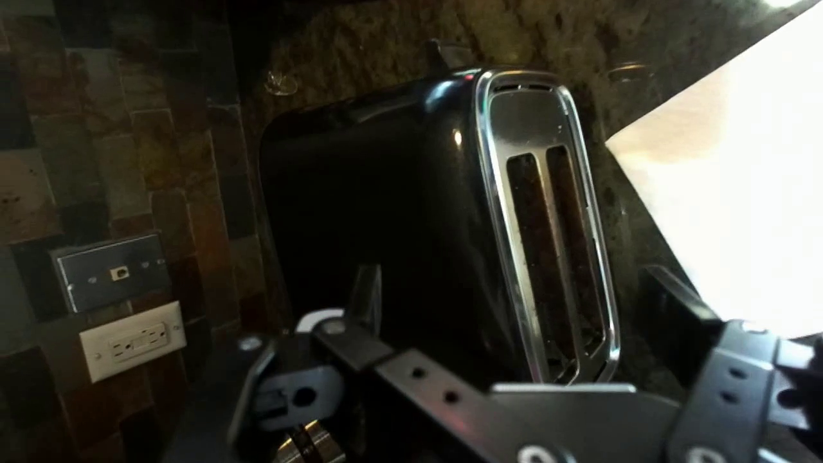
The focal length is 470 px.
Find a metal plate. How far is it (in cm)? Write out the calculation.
Location: (110, 272)
Opposite edges: (105, 244), (120, 300)
Apparent size = sqrt((120 - 105)^2 + (300 - 244)^2) = 58 px
Real size ≈ 7.7 cm
Depth = focal length * real size / apparent size = 470 * 7.7 / 58 = 62.4 cm
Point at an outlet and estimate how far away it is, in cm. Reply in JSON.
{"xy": [138, 338], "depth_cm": 63.9}
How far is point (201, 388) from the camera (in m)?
0.093
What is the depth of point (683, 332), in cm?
13.0
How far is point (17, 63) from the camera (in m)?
0.493
